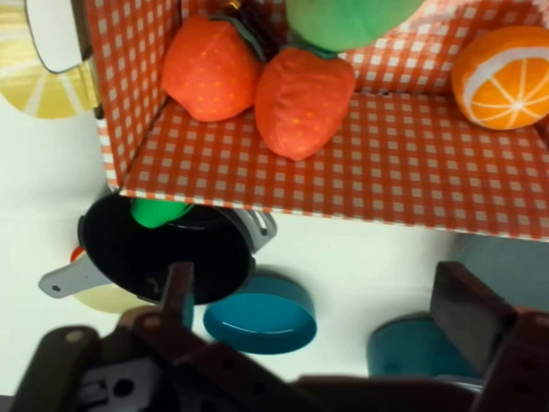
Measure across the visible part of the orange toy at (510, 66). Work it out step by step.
Real span ~ 5.4 cm
Edges: (503, 27), (523, 126)
Span in pixels = sqrt((523 - 503)**2 + (126 - 27)**2) = 101 px
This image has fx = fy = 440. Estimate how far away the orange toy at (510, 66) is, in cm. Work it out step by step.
Depth = focal length * real span / span in pixels = 440 * 5.4 / 101 = 23.5 cm
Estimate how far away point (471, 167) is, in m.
0.25
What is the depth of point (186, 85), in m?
0.24
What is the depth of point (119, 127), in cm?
22.5
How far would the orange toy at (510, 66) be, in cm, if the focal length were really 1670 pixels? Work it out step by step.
Depth = focal length * real span / span in pixels = 1670 * 5.4 / 101 = 89.3 cm
